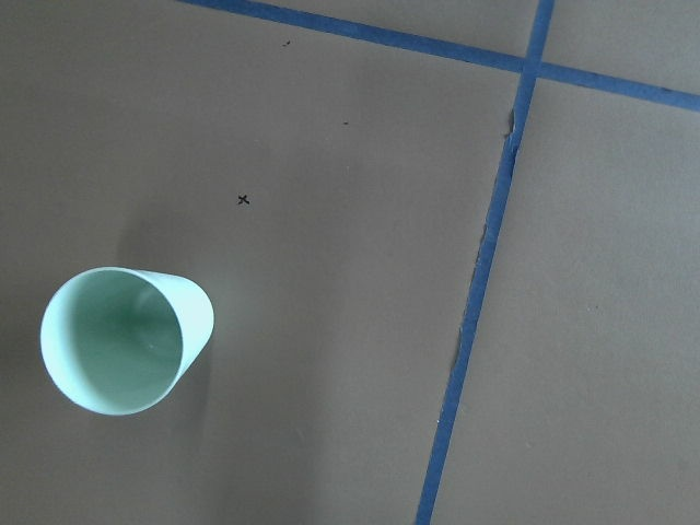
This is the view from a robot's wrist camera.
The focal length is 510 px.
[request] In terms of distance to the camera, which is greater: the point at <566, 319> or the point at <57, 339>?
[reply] The point at <566, 319>.
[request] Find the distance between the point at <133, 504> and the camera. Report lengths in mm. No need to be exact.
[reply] 347 mm.
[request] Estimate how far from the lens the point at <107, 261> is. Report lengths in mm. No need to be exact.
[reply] 340 mm.
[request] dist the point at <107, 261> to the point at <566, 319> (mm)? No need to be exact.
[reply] 307 mm.
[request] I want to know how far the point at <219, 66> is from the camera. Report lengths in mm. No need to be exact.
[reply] 331 mm.
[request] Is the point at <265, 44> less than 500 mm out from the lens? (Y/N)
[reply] Y.
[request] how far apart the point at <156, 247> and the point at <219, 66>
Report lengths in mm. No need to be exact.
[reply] 127 mm.
